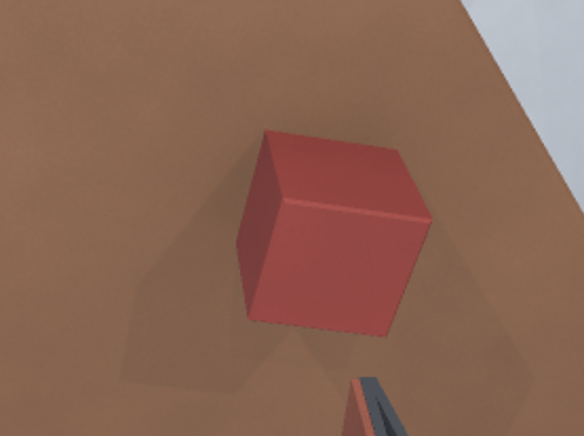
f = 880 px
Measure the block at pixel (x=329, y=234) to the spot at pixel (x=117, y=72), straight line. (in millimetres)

54 mm.

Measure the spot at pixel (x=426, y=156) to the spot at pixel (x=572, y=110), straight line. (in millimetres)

1125 mm.

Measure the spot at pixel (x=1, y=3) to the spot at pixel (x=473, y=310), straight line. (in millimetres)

132 mm.

